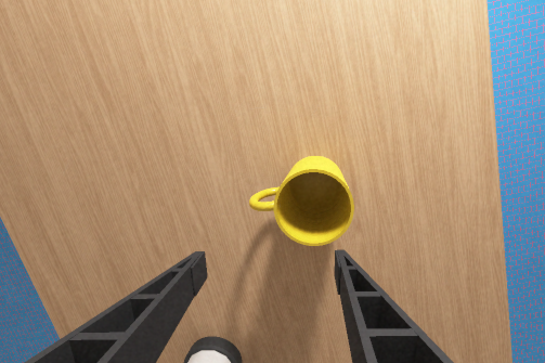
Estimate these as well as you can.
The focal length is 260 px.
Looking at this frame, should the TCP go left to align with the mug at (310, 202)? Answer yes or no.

No.

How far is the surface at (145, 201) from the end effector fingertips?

31.3 centimeters.

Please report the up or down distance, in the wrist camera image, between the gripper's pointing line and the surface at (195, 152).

3.6 centimeters up.

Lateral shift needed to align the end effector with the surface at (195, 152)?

13.2 centimeters to the left.

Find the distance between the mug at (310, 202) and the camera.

35.9 centimeters.

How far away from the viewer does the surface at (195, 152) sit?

35.5 centimeters.

